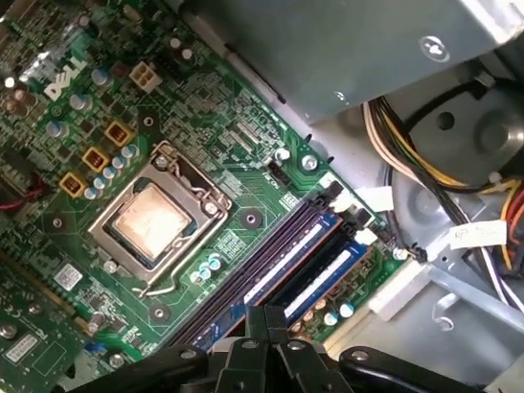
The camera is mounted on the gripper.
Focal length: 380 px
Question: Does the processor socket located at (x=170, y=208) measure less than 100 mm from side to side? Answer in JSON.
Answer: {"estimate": true}

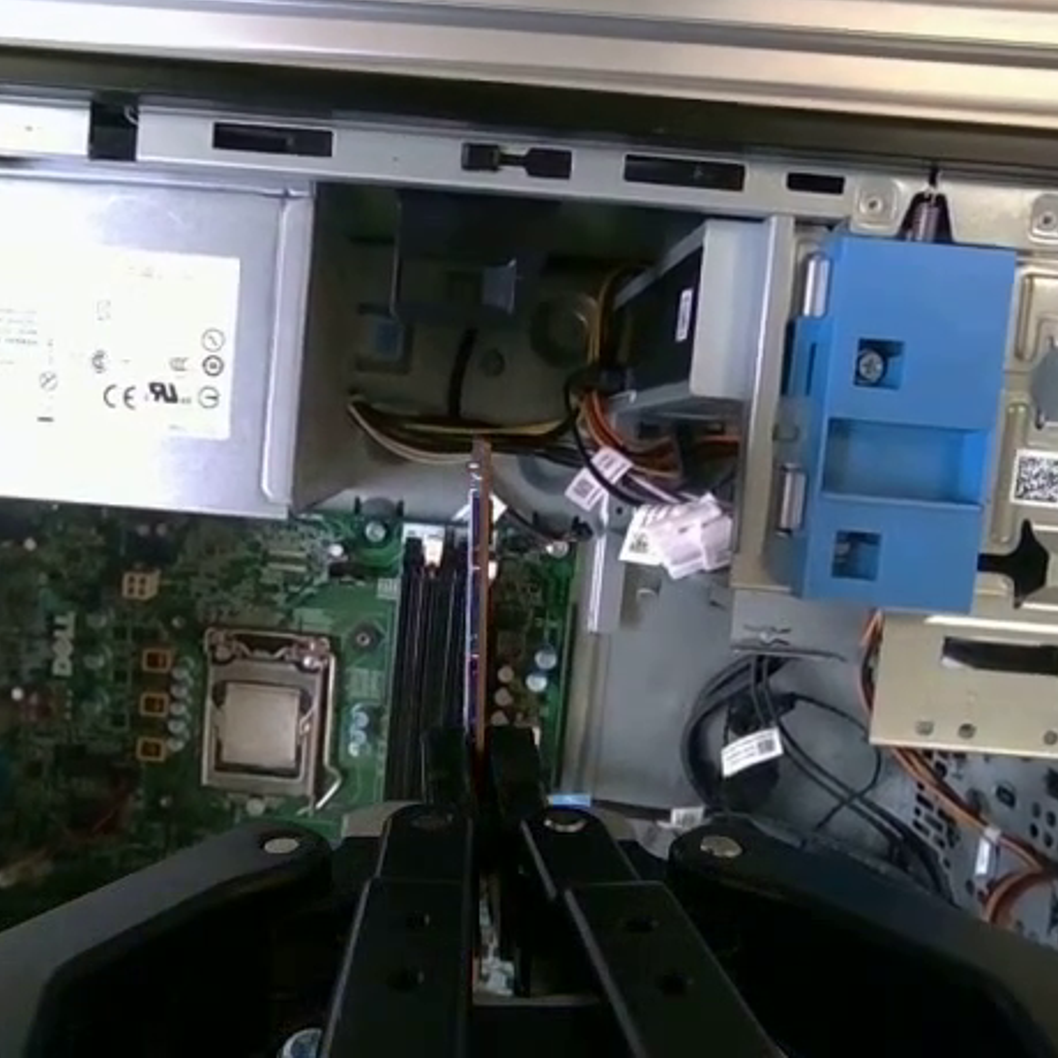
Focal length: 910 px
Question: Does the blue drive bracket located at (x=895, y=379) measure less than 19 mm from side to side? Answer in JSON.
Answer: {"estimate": false}

